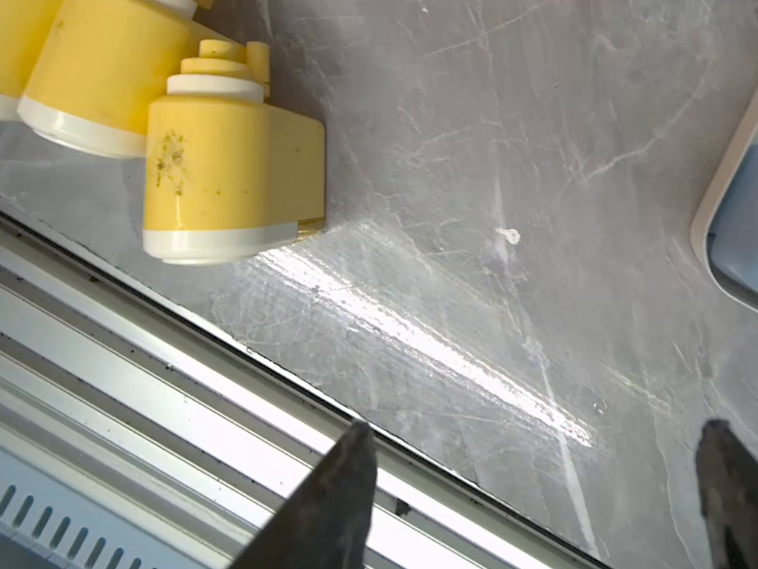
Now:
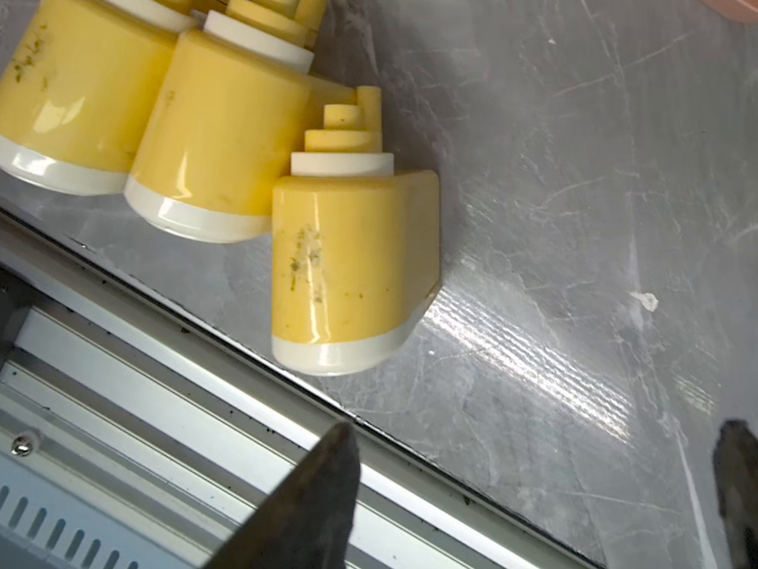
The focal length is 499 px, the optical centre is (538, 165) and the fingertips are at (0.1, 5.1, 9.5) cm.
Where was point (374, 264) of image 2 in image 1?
[235, 168]
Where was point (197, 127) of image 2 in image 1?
[82, 51]
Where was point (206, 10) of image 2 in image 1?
out of view
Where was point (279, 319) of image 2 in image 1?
[147, 214]
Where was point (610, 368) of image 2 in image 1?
[478, 297]
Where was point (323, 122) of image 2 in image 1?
[198, 53]
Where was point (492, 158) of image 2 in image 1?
[373, 110]
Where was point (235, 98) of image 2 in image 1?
[117, 29]
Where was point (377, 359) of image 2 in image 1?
[237, 254]
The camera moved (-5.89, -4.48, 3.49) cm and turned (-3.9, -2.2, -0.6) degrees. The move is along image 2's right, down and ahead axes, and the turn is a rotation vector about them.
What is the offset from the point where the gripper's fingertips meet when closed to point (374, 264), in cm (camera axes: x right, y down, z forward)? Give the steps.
In image 1: (235, 168)
Lens distortion: small
Corrected for the turn = (235, 168) rotated by (3.9, 2.2, 0.6) degrees = (260, 131)
Disparity in y = 131 - 264 = -133 px
Pixels from centre = 131 - 165 = -34 px
Depth = (focal length * move down - pixels from centre * move ahead) / disparity = (499 * (-4.48) - (-34) * 3.49) / (-133) = (-2235.52 - (-118.66)) / (-133) = -2116.86 / (-133) = 15.9 cm
Right of the camera ~ -5.2 cm
Down from the camera ~ 2.9 cm
Offset = (right, down, depth) - fingertips = (-5.2, 2.9, 15.9) - (0.1, 5.1, 9.5) = (-5.3, -2.2, 6.4) cm
Between the fingers? no
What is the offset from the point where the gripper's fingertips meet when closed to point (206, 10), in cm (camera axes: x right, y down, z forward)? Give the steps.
In image 1: out of view, so can't triangulate
Depth by eye ~ 21.1 cm
Right of the camera ~ -14.0 cm
Down from the camera ~ -6.1 cm
Offset = (right, down, depth) - fingertips = (-14.0, -6.1, 21.1) - (0.1, 5.1, 9.5) = (-14.1, -11.2, 11.6) cm
Between the fingers? no
